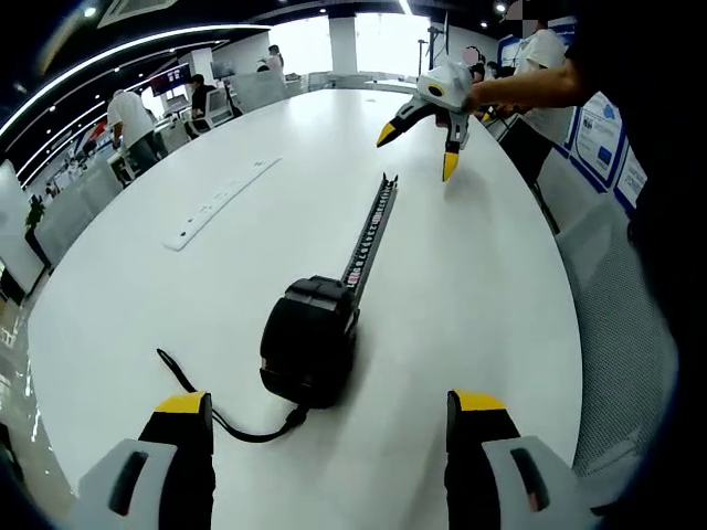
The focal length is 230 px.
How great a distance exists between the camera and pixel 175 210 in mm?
366

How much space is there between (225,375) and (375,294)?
165 mm

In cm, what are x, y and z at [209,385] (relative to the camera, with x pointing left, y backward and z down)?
(12.1, -17.7, 9.9)

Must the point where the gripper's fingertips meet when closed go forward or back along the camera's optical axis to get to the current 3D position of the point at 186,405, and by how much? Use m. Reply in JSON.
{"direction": "back", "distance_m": 0.042}

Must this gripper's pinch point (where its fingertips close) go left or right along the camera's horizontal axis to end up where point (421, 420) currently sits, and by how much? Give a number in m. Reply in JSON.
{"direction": "right", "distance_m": 0.062}

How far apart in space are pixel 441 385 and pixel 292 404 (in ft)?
0.415

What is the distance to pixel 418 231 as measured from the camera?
0.290 metres

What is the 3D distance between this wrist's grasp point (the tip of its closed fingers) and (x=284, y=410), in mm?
87

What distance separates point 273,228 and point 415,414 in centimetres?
27.5

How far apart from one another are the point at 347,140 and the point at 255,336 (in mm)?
505

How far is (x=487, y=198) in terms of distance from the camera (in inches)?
13.66

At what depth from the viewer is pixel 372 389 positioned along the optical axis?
0.177 meters

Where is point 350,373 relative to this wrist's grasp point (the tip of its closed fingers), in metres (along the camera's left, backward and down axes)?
(-0.005, -0.070, 0.021)

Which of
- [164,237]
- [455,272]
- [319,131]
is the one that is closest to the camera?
[455,272]

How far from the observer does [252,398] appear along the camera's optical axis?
0.173 meters

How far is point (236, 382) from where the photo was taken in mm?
181

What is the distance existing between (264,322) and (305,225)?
144 millimetres

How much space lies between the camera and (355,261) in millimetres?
253

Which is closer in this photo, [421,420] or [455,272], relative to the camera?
[421,420]

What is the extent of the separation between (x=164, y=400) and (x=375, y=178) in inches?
17.17

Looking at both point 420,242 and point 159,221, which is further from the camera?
point 159,221

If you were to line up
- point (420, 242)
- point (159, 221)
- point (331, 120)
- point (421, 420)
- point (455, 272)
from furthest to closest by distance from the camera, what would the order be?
point (331, 120), point (159, 221), point (420, 242), point (455, 272), point (421, 420)

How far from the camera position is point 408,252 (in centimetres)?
26.7

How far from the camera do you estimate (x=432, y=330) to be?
20.6 cm

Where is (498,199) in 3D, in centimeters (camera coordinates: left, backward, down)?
(-29.8, -34.8, -15.0)

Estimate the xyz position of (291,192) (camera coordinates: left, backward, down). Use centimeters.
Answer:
(7.9, -35.8, -14.1)
